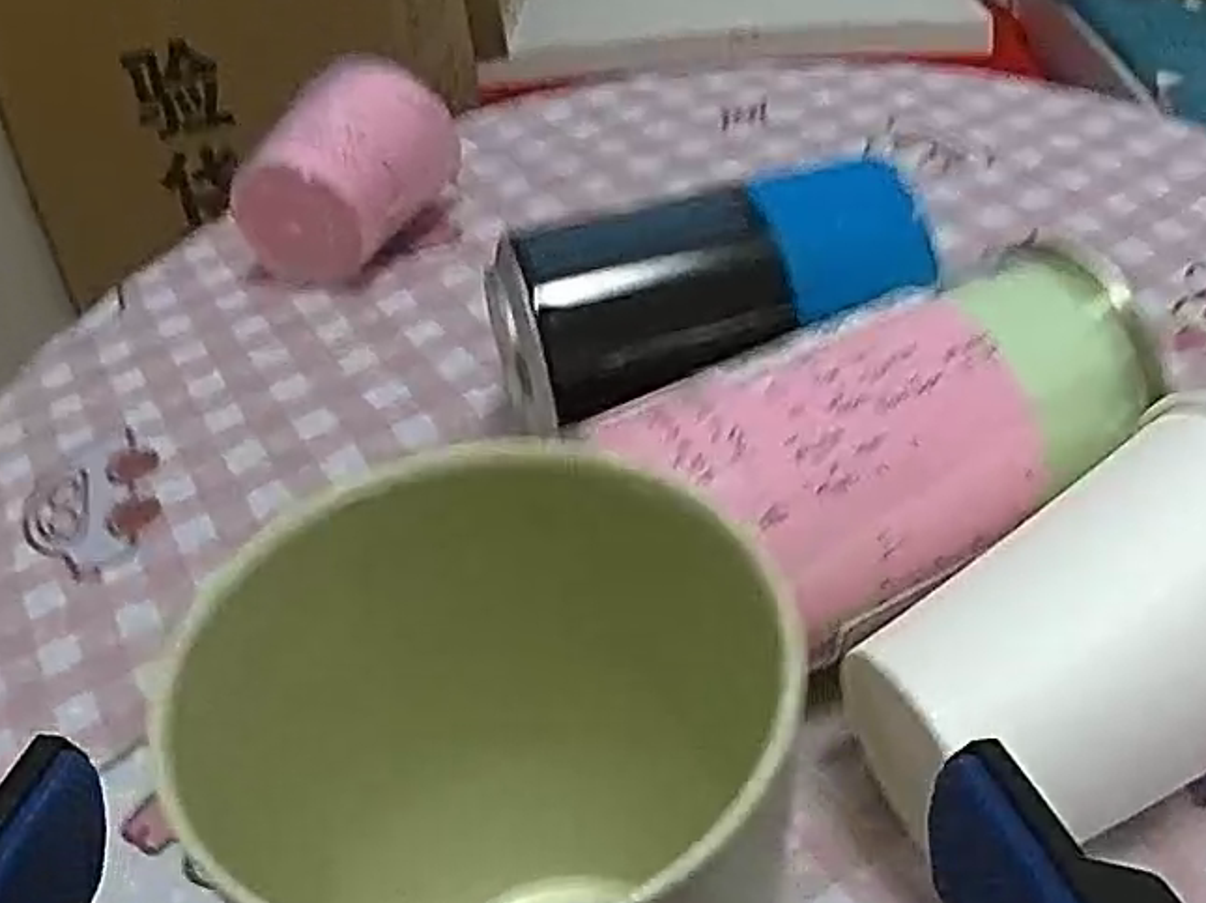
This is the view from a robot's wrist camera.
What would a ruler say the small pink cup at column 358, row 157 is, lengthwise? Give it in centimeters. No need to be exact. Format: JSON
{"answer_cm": 9}
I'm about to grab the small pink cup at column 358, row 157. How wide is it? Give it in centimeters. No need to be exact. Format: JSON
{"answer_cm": 6}
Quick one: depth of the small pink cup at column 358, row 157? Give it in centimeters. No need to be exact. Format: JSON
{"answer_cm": 39}
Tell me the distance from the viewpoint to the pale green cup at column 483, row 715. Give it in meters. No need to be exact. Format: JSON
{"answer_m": 0.18}
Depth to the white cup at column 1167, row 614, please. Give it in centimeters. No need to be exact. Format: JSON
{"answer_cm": 17}
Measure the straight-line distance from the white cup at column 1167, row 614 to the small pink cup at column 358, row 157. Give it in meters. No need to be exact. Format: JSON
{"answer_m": 0.30}
